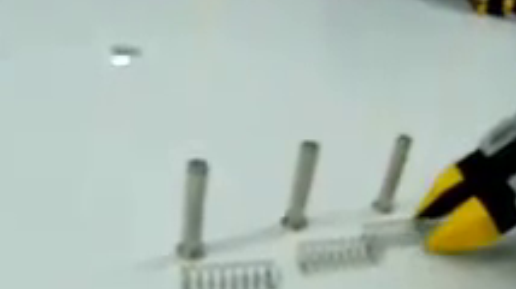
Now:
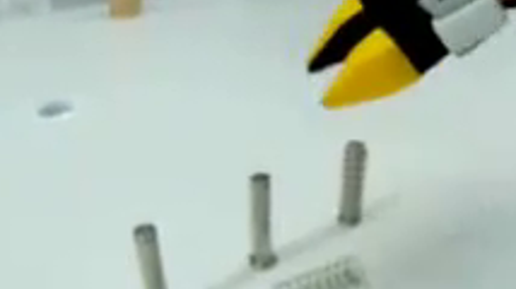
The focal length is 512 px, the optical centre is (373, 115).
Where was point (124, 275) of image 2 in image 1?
[165, 207]
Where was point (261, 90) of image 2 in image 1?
[327, 78]
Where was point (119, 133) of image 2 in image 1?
[184, 86]
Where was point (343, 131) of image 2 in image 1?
[394, 129]
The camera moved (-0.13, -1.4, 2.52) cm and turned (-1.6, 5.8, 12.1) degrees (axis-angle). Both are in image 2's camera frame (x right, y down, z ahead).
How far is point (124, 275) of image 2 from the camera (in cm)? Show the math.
In image 1: (165, 207)
Lens distortion: too large to triangulate
Depth ~ 26.2 cm
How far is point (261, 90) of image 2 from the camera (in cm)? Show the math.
In image 1: (327, 78)
Lens distortion: small
Corrected for the turn = (327, 78) rotated by (1.6, -5.8, -12.1) degrees = (266, 79)
Shift in y = 79 - 90 = -11 px
Pixels from centre = 79 - 115 = -36 px
Depth = (focal length * move down - pixels from centre * move ahead) / shift = (512 * (-1.4) - (-36) * 2.52) / (-11) = (-716.8 - (-90.72)) / (-11) = -626.08 / (-11) = 56.9 cm
